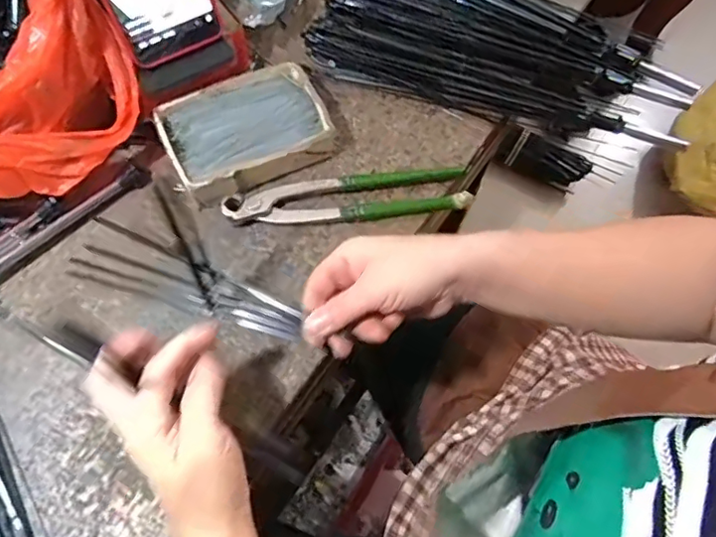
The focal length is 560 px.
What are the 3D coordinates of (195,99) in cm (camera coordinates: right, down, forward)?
(-13.5, -14.0, 45.0)

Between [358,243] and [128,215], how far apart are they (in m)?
0.20

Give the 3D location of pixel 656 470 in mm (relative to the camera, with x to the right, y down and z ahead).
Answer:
(124, 84, 241)

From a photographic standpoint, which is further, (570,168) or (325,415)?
(570,168)

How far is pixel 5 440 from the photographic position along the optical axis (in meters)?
0.38

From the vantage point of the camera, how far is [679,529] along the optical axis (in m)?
0.23

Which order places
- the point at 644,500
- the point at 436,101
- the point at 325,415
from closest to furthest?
the point at 644,500, the point at 436,101, the point at 325,415

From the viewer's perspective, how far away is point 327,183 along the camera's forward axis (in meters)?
0.45

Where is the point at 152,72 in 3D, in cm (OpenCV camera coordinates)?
(-16.7, -15.9, 43.8)

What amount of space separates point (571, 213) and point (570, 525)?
1.29 metres

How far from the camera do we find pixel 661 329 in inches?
15.43

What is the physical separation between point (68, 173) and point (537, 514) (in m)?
0.38

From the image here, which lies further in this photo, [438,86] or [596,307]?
[438,86]

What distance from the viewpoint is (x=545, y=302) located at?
0.39m

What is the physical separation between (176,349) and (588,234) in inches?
10.69

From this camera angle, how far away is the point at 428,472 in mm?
518

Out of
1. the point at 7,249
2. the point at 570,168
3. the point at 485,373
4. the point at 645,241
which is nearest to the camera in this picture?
the point at 645,241

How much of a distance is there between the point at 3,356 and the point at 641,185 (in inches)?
51.70

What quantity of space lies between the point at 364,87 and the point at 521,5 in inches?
6.99

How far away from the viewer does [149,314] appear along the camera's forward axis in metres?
0.42

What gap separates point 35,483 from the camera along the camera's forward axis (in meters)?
0.37

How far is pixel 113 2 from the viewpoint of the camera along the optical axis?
0.39 meters

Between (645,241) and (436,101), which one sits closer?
(645,241)
